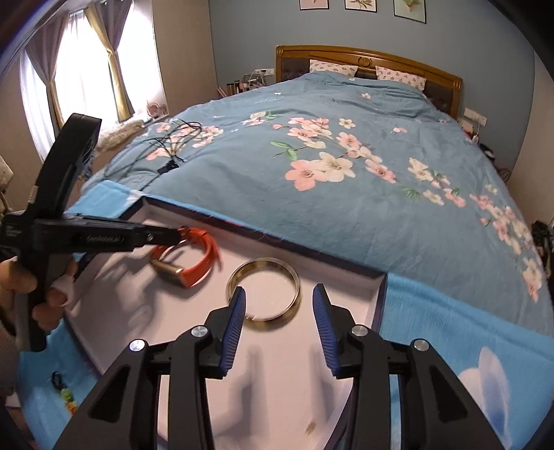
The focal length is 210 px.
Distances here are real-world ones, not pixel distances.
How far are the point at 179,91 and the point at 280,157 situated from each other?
7.590 feet

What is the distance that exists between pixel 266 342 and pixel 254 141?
0.448 meters

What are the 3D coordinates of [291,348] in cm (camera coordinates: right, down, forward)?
(1.0, 8.1, 14.5)

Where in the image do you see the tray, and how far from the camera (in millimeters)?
(312, 256), 174 millimeters

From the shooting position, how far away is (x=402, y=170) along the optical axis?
1.591ft

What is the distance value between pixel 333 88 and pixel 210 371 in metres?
1.614

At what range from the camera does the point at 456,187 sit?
0.449 metres

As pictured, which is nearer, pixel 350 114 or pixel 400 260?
pixel 400 260

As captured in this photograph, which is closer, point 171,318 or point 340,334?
point 340,334

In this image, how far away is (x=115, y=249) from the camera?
0.134 m

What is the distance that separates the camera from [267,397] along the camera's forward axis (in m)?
0.119

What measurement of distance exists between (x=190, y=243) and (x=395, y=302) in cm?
21.0

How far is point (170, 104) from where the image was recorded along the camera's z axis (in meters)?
1.784

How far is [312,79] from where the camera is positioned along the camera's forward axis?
1325mm

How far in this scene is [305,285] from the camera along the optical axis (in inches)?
7.06

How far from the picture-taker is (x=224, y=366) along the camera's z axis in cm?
6.4

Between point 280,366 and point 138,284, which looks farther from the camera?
point 138,284

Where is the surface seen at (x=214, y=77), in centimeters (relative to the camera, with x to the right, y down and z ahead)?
(-81.8, -208.1, 205.7)

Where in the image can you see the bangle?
(296, 280)

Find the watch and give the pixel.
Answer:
(204, 256)
